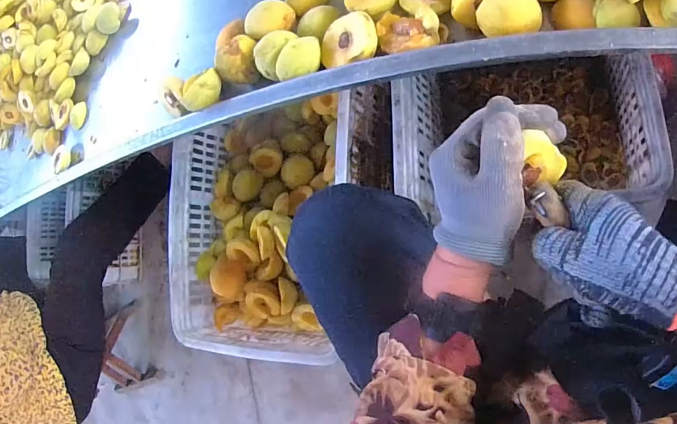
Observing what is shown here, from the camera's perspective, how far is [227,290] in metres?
0.707

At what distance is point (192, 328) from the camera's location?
74.8 centimetres

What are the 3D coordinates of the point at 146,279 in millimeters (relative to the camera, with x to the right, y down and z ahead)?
(-573, 175, 1160)

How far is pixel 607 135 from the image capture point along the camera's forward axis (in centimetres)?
62.4

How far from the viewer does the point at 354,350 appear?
1.358 ft

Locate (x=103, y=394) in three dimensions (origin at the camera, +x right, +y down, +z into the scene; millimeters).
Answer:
(-892, 597, 1282)

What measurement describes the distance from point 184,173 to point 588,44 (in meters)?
0.684

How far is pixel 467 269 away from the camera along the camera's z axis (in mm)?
299

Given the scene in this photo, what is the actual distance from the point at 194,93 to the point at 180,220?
1.078ft

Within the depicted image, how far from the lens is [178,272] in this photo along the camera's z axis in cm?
74.2

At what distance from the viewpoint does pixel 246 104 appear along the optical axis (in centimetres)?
46.6

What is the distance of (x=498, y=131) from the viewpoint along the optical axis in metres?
0.249

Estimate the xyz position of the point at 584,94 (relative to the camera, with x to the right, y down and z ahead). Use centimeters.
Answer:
(43.2, -22.7, 67.0)

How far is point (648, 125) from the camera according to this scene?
0.443 metres

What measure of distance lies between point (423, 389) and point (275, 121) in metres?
0.657
